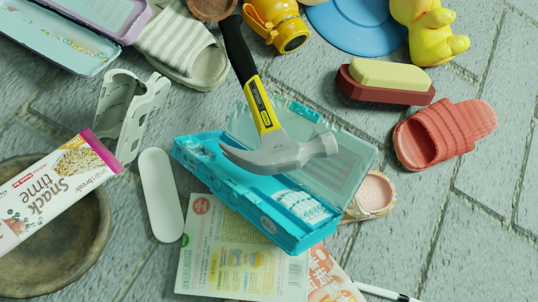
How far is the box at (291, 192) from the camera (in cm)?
49.9
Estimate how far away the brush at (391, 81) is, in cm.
65.8
